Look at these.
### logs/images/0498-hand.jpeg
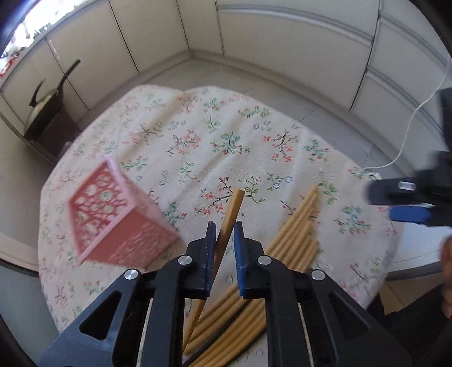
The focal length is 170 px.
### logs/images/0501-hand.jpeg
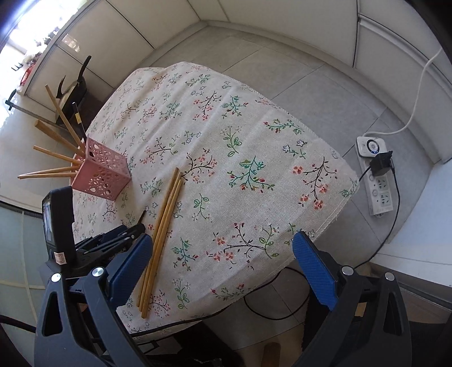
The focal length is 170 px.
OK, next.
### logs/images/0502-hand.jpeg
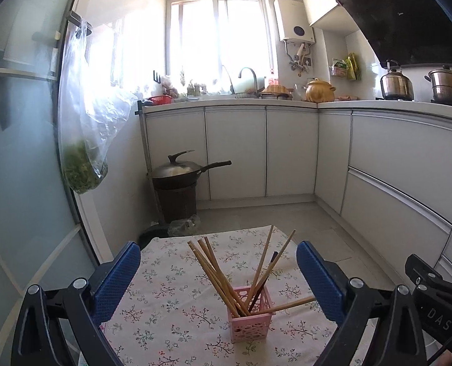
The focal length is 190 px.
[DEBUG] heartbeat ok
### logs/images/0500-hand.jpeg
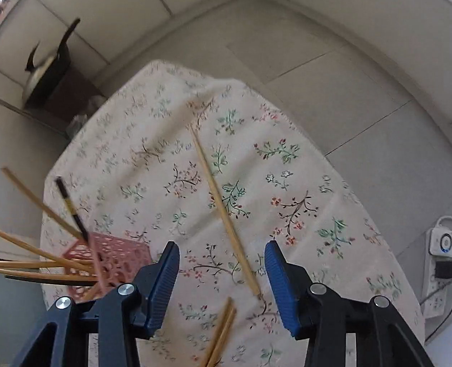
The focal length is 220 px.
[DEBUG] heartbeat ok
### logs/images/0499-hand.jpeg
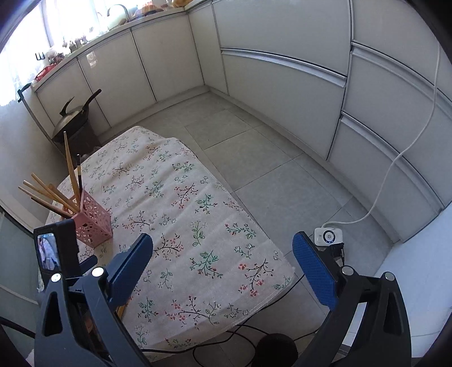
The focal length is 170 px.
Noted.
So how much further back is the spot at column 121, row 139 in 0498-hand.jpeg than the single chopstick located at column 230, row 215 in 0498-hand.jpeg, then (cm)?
That's about 14.6 cm.
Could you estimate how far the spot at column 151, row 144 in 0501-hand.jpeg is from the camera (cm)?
28.7 cm, roughly.
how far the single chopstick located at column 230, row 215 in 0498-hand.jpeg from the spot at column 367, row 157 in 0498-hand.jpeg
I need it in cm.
Looks like 66.7 cm.
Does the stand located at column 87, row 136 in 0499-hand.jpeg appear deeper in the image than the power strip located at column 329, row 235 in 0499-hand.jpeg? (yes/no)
yes
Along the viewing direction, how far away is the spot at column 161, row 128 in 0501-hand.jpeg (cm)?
It's about 29.1 cm away.
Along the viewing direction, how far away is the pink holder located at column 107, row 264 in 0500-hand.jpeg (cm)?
It's 20.0 cm away.
